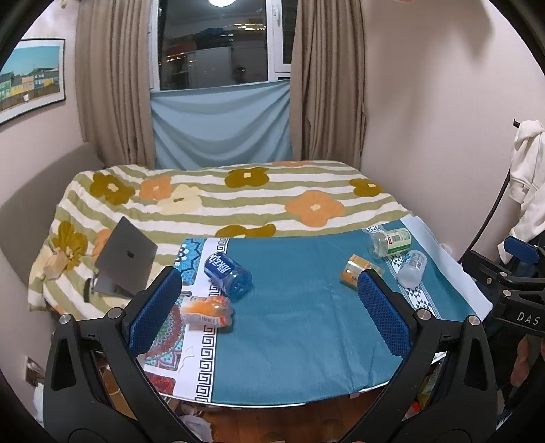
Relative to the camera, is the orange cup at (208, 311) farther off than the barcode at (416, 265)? No.
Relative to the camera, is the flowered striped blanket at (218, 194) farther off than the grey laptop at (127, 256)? Yes.
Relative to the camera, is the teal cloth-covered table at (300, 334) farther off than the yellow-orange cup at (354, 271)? No.
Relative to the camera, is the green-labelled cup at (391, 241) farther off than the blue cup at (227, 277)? Yes.
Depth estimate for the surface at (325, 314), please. Roughly 34.6 centimeters from the viewpoint.
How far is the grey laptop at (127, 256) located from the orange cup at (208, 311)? About 49.5 centimeters, straight-line.
